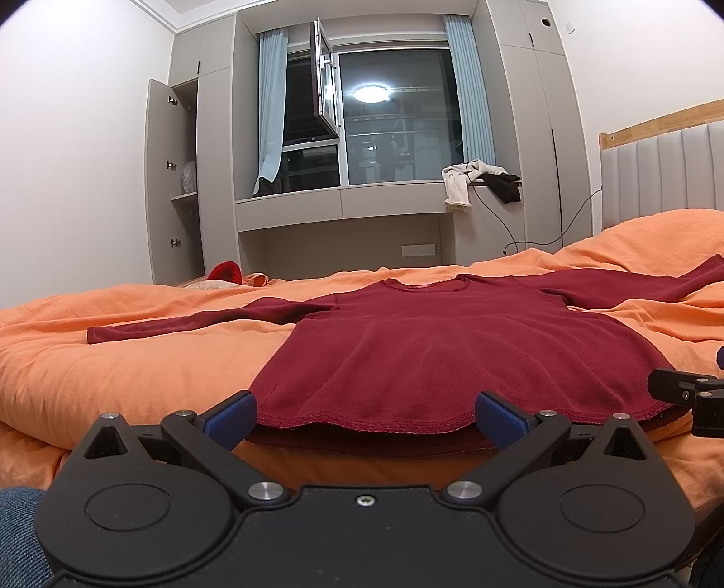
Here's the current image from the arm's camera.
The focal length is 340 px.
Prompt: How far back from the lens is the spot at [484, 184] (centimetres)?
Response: 191 centimetres

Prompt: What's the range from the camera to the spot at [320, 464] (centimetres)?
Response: 23 centimetres

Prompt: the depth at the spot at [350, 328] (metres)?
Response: 0.41 metres

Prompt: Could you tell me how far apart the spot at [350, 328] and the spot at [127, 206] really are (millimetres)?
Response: 2053 millimetres

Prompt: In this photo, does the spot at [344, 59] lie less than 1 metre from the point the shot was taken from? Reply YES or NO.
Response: NO

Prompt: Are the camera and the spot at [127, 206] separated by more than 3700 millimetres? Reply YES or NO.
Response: NO

